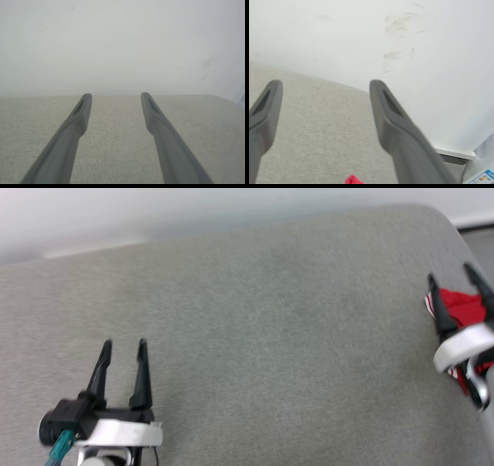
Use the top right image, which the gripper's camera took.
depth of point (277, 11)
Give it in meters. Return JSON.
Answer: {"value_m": 0.487}
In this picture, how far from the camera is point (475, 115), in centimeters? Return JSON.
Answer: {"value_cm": 85.0}
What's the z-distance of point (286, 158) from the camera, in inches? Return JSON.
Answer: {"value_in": 10.0}
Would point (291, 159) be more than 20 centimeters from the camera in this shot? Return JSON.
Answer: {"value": true}
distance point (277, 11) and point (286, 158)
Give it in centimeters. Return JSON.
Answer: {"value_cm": 37.9}
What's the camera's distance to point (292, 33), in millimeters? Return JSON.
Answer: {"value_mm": 528}
